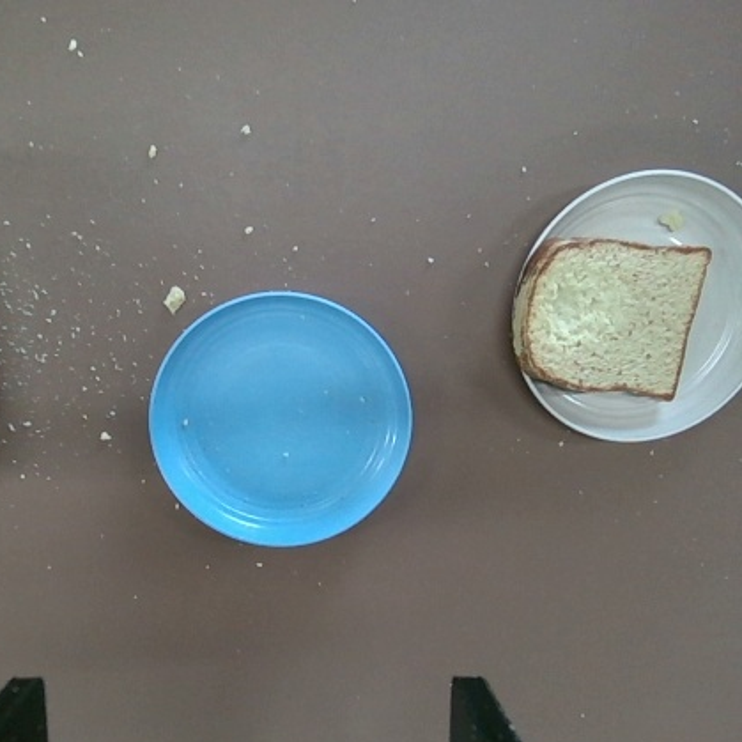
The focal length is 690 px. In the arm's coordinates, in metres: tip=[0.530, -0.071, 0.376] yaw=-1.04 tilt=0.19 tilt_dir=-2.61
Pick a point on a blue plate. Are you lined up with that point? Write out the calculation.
Blue plate: at (278, 397)
Spot straight below the gripper: (280, 377)
Offset right in the picture ~ -0.001 m
Offset up in the picture ~ -0.016 m
Picture right, in the arm's axes = (cos(yaw), sin(yaw)) = (cos(-1.04), sin(-1.04)) = (0.506, -0.862)
Picture up, in the arm's axes = (-sin(yaw), cos(yaw)) = (0.862, 0.506)
Move = offset right * picture right + offset up * picture up = -0.001 * (0.506, -0.862) + (-0.016) * (0.862, 0.506) = (-0.014, -0.007) m
Target = tip + move = (0.530, -0.071) + (-0.014, -0.007) = (0.516, -0.078) m
Distance to move = sqrt((-0.014)**2 + (-0.007)**2) = 0.016 m
Lined up (within 0.02 m)? 0.016 < 0.02, so yes
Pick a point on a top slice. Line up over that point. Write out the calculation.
Top slice: at (604, 309)
Spot straight below the gripper: (280, 377)
Offset right in the picture ~ 0.233 m
Offset up in the picture ~ 0.050 m
Picture right, in the arm's axes = (cos(yaw), sin(yaw)) = (cos(-1.04), sin(-1.04)) = (0.506, -0.862)
Picture up, in the arm's axes = (-sin(yaw), cos(yaw)) = (0.862, 0.506)
Move = offset right * picture right + offset up * picture up = 0.233 * (0.506, -0.862) + 0.050 * (0.862, 0.506) = (0.161, -0.176) m
Target = tip + move = (0.530, -0.071) + (0.161, -0.176) = (0.691, -0.247) m
Distance to move = sqrt(0.161**2 + (-0.176)**2) = 0.239 m
Lined up before moving (within 0.02 m)? 0.239 >= 0.02, so no
